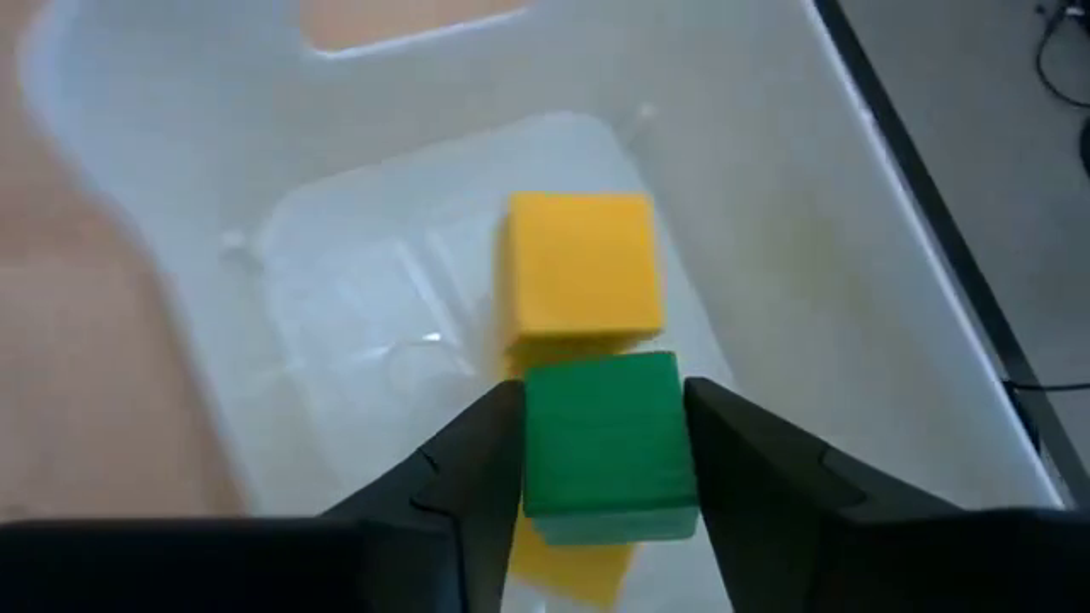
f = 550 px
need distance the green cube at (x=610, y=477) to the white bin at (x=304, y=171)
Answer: Roughly 13.1 cm.
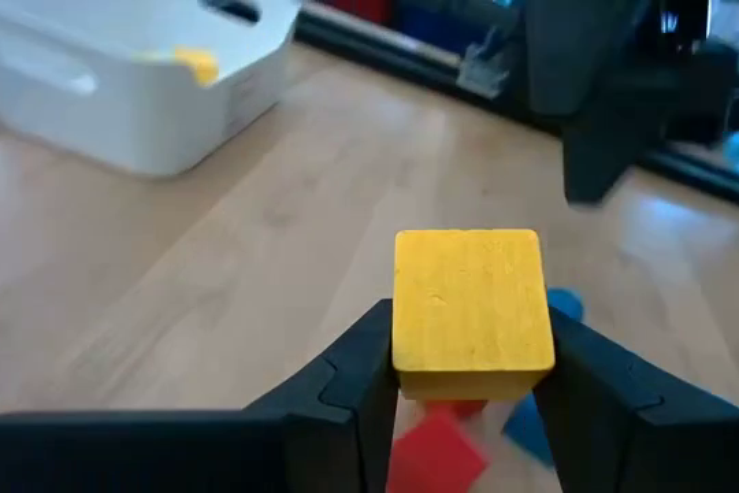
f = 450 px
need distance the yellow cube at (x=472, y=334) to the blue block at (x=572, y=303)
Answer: Roughly 20.6 cm.
